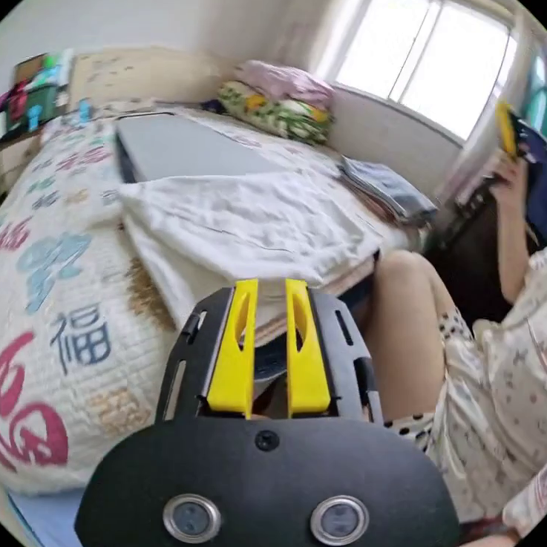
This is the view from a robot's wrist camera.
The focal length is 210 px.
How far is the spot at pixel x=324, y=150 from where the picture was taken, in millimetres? The spot at pixel x=324, y=150 sits about 1639 millimetres away.
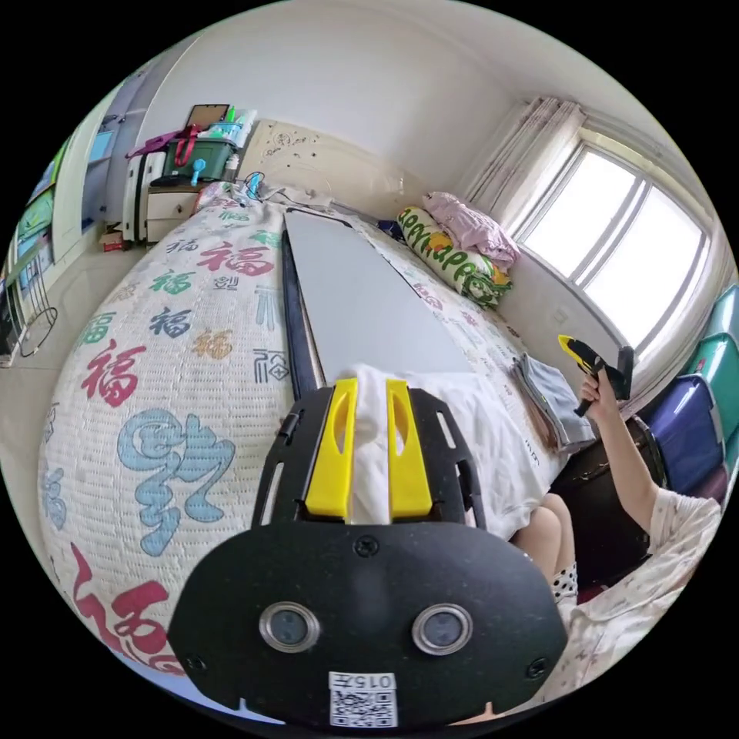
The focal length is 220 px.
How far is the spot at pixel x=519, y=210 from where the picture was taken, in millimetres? The spot at pixel x=519, y=210 sits about 1394 millimetres away.
